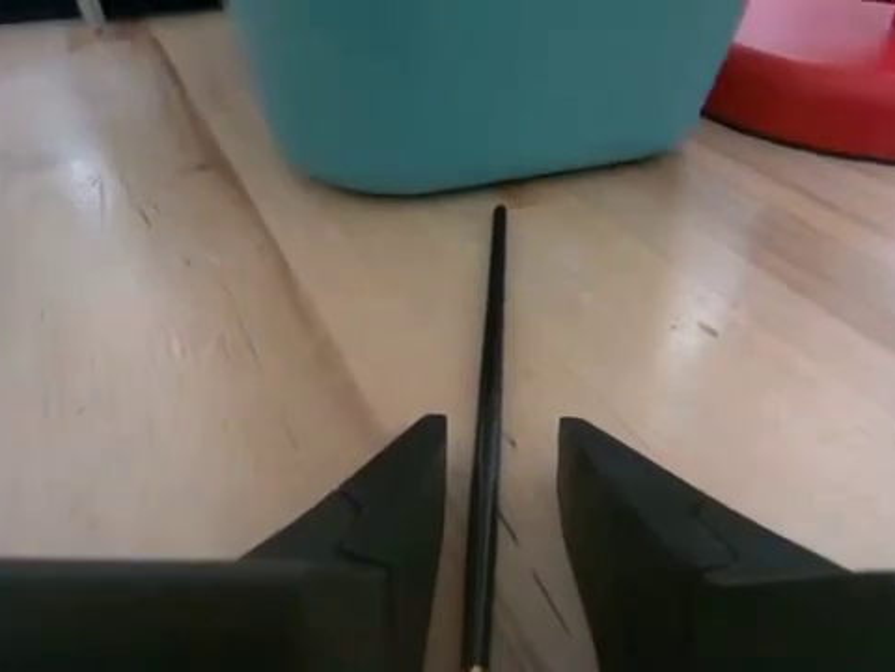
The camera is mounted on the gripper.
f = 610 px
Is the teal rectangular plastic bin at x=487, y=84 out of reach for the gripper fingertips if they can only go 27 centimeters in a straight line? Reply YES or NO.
NO
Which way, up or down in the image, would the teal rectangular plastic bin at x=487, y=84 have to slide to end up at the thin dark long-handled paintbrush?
down
